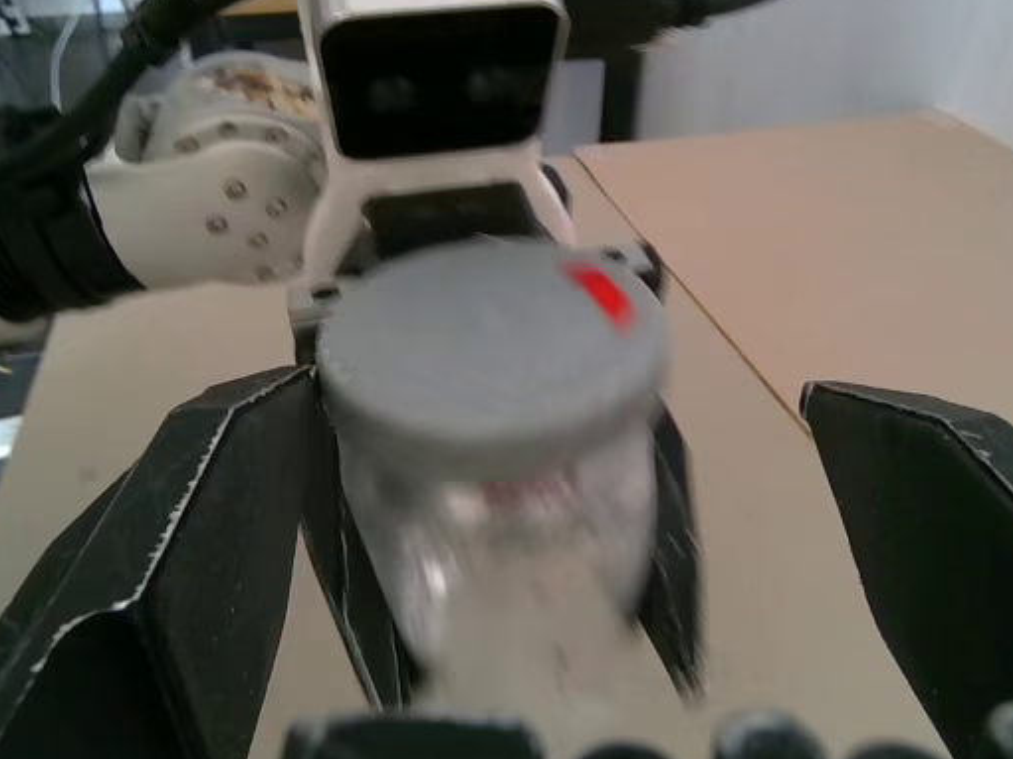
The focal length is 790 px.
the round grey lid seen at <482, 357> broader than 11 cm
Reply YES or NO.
NO
